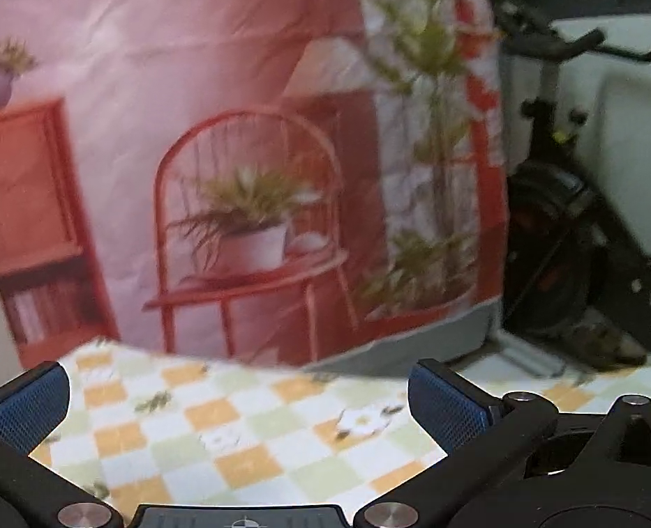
Is the surface at column 244, row 319 nearer than 64 cm to the camera or not?

no

Report the depth value at the surface at column 95, row 30. Reply in plain English.

The surface at column 95, row 30 has a depth from the camera of 81.0 cm.

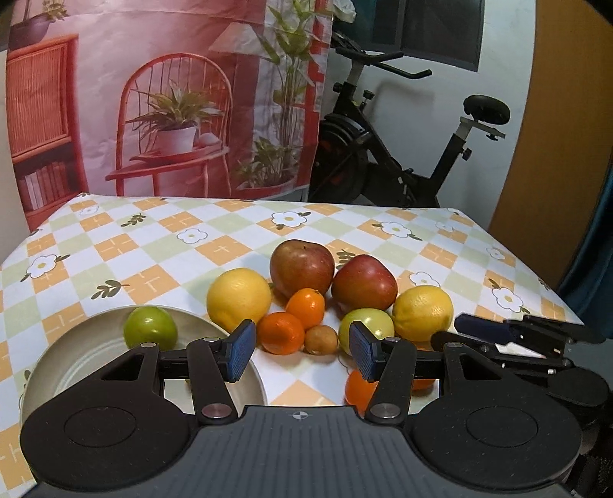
Is the surface at column 485, row 329 nearer than 30 cm to the camera or not?

yes

Report the depth value at the surface at column 373, row 115. Reply in plain English.

The surface at column 373, row 115 has a depth from the camera of 143.2 cm.

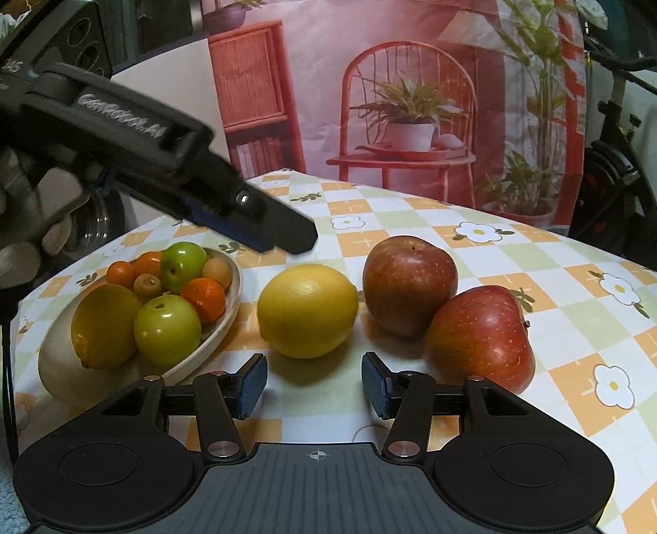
Is the surface at column 567, row 300 nearer than 10 cm to the camera or not?

no

Report the depth value at the surface at column 378, row 298. Reply in plain English.

The surface at column 378, row 298 has a depth from the camera of 17.7 cm.

